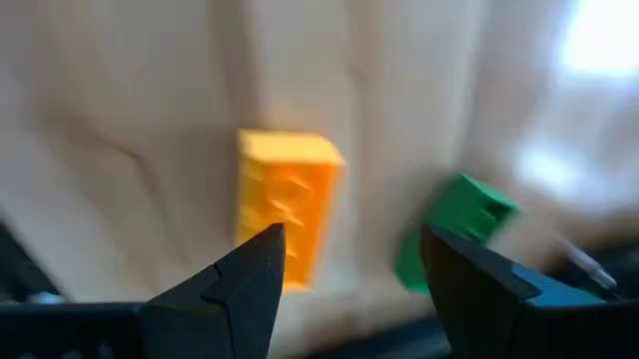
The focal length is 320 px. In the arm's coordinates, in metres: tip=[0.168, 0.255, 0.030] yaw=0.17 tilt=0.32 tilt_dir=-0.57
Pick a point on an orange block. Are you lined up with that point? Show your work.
Orange block: pixel (285, 203)
Going straight down, the gripper lands at: (339, 200)
Gap right in the image: about -0.021 m
Gap up in the image: about 0.003 m
Image right, in the arm's axes = (cos(yaw), sin(yaw)) = (cos(0.17), sin(0.17)) = (0.986, 0.169)
Image up, in the arm's axes = (-sin(yaw), cos(yaw)) = (-0.169, 0.986)
Move = gap right * image right + gap up * image up = -0.021 * (0.986, 0.169) + 0.003 * (-0.169, 0.986) = (-0.021, -0.001) m
New position = tip + move = (0.168, 0.255) + (-0.021, -0.001) = (0.147, 0.254) m
Distance to move = sqrt((-0.021)^2 + (-0.001)^2) = 0.021 m
Lined up (within 0.02 m)? 0.021 >= 0.02, so no
